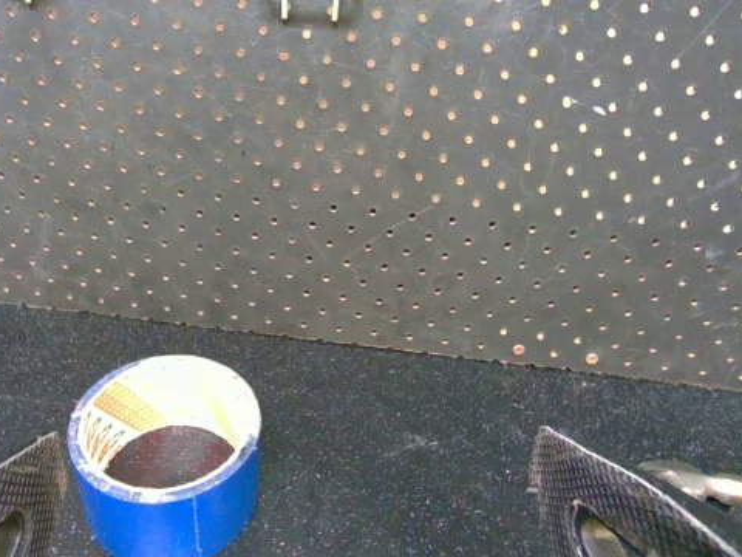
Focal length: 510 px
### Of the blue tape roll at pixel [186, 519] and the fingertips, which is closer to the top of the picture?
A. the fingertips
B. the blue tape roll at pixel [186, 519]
A. the fingertips

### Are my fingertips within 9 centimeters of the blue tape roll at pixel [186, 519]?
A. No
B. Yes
A. No

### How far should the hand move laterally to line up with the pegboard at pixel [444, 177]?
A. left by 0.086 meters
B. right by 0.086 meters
B. right by 0.086 meters

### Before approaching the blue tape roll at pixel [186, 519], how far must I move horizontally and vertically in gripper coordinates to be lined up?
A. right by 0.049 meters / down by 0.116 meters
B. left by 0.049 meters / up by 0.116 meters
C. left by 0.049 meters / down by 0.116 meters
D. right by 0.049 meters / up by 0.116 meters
C. left by 0.049 meters / down by 0.116 meters

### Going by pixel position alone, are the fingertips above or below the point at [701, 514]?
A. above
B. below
A. above

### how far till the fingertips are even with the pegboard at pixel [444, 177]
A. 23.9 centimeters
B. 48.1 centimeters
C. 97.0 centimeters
A. 23.9 centimeters

